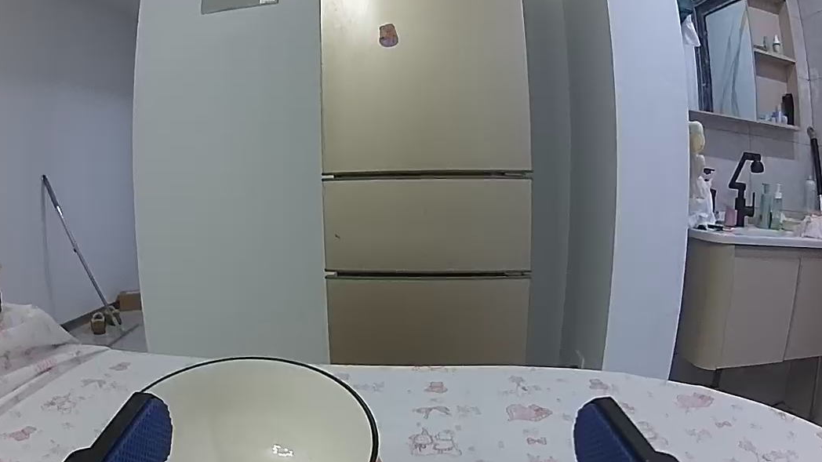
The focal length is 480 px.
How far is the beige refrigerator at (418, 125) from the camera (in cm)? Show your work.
Physical size ≈ 51.3 cm
Opposite edges: (322, 127), (528, 124)
Apparent size = sqrt((528 - 322)^2 + (127 - 124)^2) = 206 px
Depth = focal length * physical size / apparent size = 480 * 51.3 / 206 = 119.5 cm
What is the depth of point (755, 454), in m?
0.297
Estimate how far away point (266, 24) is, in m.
1.645
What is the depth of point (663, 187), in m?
1.141
